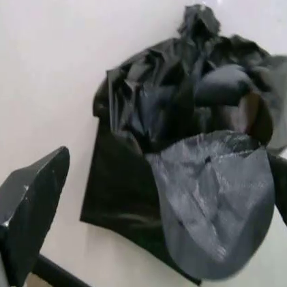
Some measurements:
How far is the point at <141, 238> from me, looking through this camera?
It's roughly 0.512 metres from the lens.
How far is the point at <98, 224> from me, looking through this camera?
It's roughly 0.525 metres from the lens.
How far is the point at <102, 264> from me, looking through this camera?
It's roughly 0.577 metres from the lens.
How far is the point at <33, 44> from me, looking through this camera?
It's roughly 0.544 metres from the lens.
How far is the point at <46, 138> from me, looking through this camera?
It's roughly 0.566 metres from the lens.
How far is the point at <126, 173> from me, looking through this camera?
It's roughly 0.491 metres from the lens.
